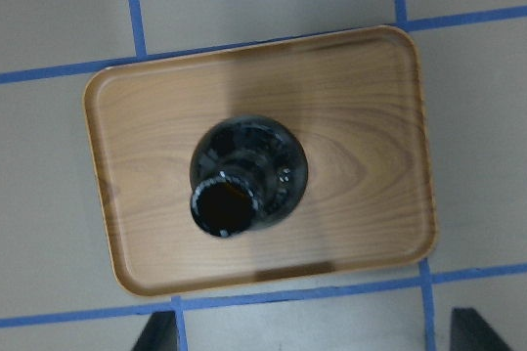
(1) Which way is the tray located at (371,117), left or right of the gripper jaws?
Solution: right
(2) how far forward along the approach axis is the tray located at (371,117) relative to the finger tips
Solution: roughly 11 inches
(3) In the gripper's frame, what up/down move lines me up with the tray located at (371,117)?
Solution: 3 inches up
